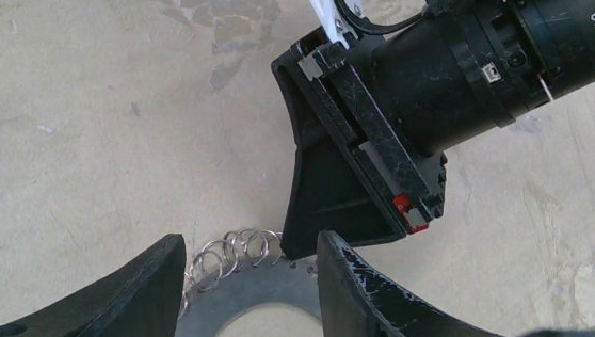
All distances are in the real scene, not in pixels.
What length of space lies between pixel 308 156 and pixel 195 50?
139 millimetres

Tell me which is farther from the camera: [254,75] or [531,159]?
[531,159]

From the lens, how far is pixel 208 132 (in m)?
0.292

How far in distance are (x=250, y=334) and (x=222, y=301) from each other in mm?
24

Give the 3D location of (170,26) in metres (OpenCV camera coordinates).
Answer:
(-0.088, -0.098, 0.311)

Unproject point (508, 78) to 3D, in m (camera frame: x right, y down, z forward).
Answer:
(0.078, -0.034, 0.174)

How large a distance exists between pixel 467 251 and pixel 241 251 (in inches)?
6.25

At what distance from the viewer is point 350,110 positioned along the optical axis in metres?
0.190

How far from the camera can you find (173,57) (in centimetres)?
30.3

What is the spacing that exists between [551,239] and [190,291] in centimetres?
26.6

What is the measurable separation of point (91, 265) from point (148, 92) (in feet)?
0.369

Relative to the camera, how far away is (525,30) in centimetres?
16.5

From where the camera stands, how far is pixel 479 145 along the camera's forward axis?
35.8cm

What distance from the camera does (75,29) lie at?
28.8 cm

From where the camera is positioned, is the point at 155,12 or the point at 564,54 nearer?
the point at 564,54

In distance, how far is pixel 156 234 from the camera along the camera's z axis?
0.261 m

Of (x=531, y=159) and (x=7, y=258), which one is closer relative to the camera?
(x=7, y=258)

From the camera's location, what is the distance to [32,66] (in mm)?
272

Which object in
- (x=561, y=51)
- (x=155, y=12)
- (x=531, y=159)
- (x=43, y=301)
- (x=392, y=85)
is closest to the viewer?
(x=561, y=51)

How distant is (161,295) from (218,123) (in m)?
0.198

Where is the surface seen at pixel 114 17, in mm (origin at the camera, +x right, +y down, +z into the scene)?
(-123, -101, 300)

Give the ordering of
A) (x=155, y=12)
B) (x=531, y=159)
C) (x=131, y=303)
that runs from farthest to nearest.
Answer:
(x=531, y=159), (x=155, y=12), (x=131, y=303)

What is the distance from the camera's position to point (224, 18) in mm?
326
